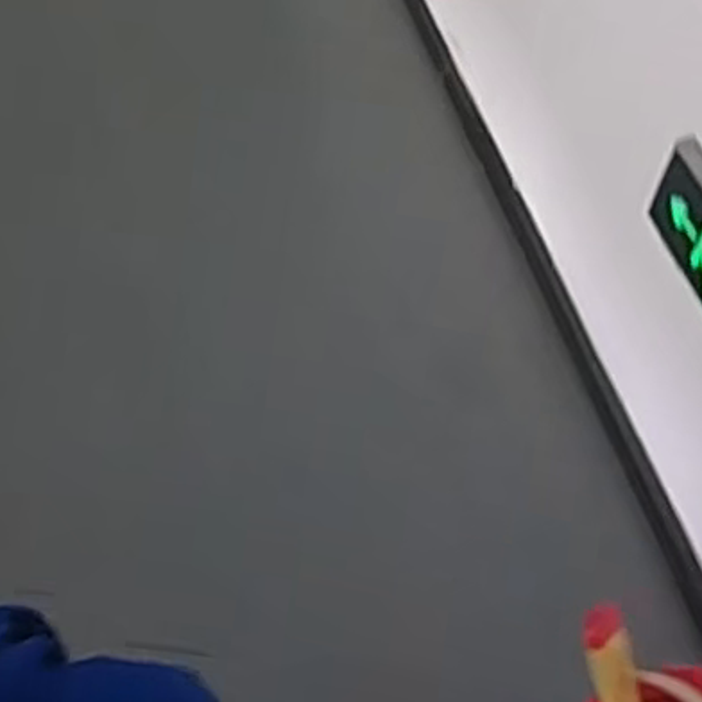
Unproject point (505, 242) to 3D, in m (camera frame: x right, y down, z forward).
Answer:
(0.337, -0.240, 2.217)

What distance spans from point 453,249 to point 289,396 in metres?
0.52

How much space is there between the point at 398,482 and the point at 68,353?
32.65 inches

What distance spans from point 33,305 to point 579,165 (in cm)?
126.8

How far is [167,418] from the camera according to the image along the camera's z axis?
7.892ft

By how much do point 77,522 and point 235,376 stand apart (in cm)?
51.6

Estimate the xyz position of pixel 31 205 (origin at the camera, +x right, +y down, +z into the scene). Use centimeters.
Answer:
(-73.4, -33.4, 220.9)

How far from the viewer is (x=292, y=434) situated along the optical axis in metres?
2.39

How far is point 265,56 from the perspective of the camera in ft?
7.68

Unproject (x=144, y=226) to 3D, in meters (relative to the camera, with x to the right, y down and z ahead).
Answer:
(-0.494, -0.297, 2.330)

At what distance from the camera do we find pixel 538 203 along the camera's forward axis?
2.18 m

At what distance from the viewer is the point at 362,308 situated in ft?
7.72

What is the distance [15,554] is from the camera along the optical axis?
7.713ft

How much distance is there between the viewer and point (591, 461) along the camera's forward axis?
2.09 metres

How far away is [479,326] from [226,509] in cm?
73.7

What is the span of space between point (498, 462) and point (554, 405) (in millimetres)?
178

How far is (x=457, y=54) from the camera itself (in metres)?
2.35

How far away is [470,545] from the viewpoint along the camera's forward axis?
222.4 cm
